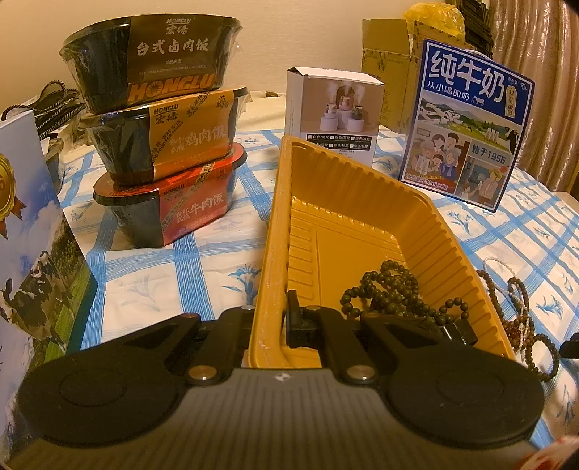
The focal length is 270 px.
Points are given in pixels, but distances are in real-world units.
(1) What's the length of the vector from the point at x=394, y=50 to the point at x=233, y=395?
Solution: Around 97.0cm
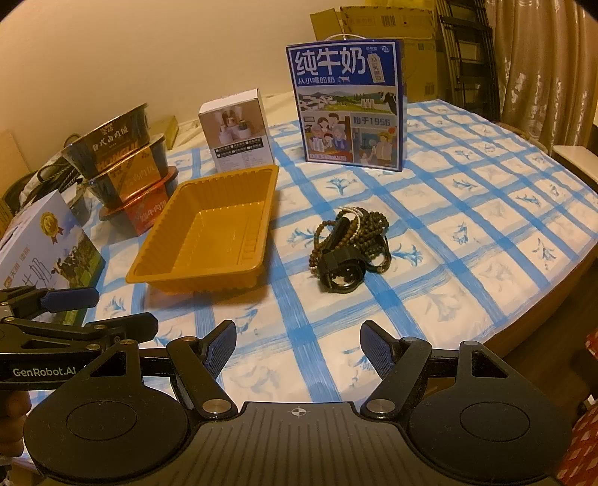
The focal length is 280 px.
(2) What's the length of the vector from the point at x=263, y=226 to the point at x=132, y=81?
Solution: Around 121.7cm
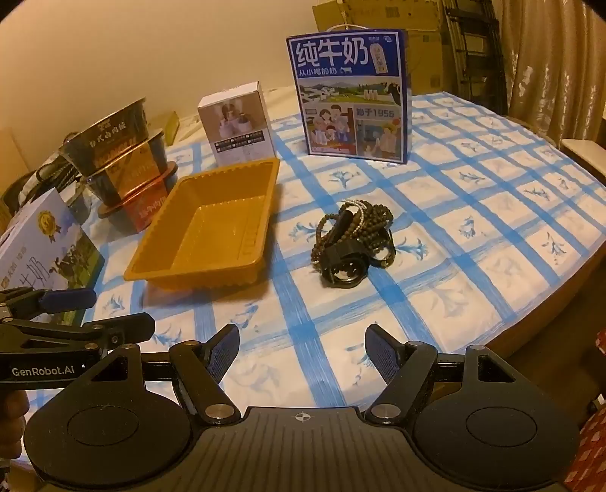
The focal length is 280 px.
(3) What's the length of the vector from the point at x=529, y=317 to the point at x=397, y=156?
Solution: Around 39.9cm
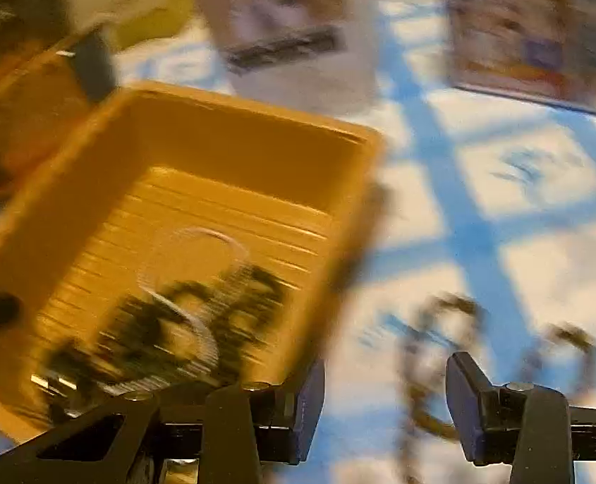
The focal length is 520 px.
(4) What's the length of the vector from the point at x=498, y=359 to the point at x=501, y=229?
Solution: Around 9.8cm
